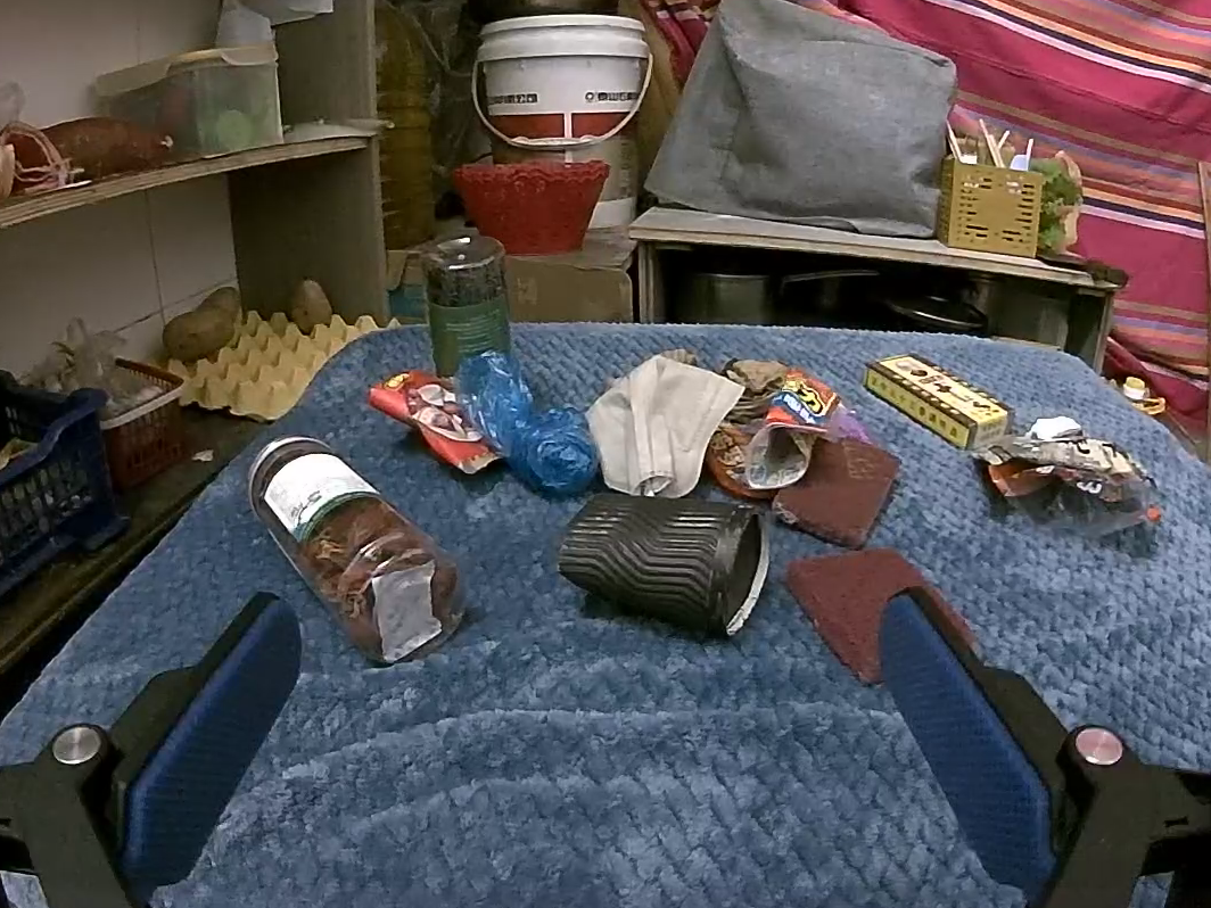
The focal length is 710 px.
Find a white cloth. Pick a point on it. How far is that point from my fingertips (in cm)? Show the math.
Where the fingertips would meet: at (583, 586), depth ≈ 13.1 cm
White cloth: at (664, 419), depth ≈ 40.7 cm
Forward = object depth − fingertip depth = 40.7 − 13.1 = 27.6 cm
Right of the fingertips ≈ 4.6 cm
Down from the fingertips ≈ -2.5 cm
Distance = √(forward² + right² + down²) = √(27.6² + 4.6² + (-2.5)²) = 28.1 cm
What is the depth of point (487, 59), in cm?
109.9
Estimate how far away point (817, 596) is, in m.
0.30
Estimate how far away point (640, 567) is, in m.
0.28
